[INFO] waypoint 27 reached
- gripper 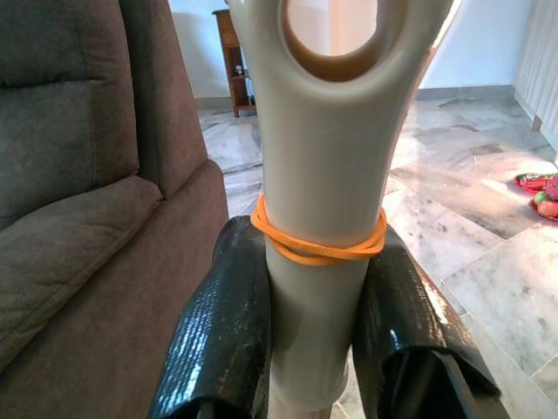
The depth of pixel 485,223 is 129.7 centimeters.
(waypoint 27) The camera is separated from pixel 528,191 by 141.3 centimeters.
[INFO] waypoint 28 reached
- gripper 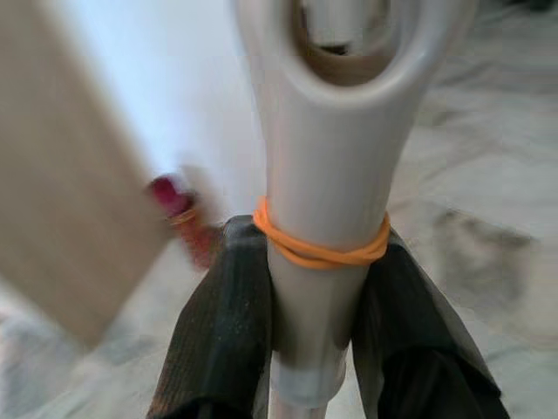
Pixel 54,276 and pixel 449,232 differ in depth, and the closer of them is pixel 54,276.
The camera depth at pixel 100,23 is 79.5 centimeters.
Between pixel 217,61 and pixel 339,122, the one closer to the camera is pixel 339,122.
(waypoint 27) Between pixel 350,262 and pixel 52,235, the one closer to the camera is pixel 350,262.
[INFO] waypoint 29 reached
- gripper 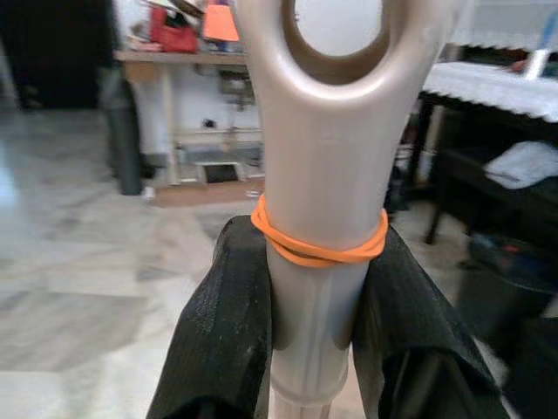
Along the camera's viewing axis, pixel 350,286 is 6.9 centimeters out.
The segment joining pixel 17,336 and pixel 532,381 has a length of 139.6 centimeters.
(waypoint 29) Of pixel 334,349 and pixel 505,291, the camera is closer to pixel 334,349.
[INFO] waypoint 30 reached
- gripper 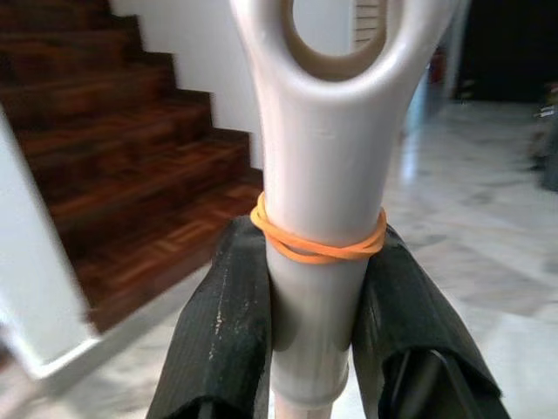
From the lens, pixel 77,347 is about 94.4 centimeters away.
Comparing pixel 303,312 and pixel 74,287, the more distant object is pixel 74,287.
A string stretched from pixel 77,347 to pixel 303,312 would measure 109.2 centimeters.
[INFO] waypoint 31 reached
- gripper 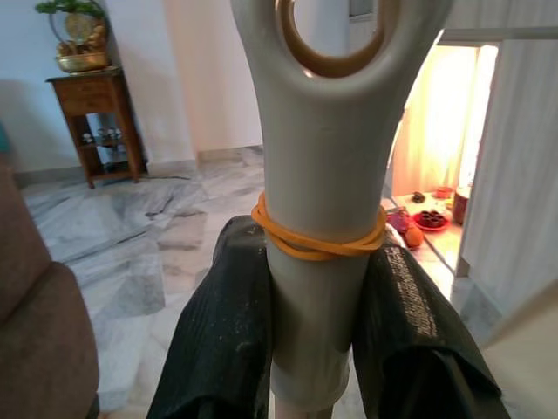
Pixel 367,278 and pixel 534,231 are 100.3 centimeters apart.
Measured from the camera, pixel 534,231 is 87.5 centimeters away.
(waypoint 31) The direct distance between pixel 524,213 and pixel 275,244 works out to 103.7 centimeters.
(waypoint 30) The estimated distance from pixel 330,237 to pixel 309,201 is 0.8 centimeters.
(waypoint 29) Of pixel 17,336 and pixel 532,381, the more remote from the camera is pixel 17,336.
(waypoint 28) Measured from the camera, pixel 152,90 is 85.6 centimeters away.
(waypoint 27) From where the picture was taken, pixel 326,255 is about 5.9 centimeters away.
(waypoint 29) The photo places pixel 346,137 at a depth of 6.2 centimeters.
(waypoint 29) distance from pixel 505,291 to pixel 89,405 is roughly 113.9 centimeters
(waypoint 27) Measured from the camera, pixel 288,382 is 8.6 centimeters away.
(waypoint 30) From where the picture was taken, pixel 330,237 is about 6.0 centimeters away.
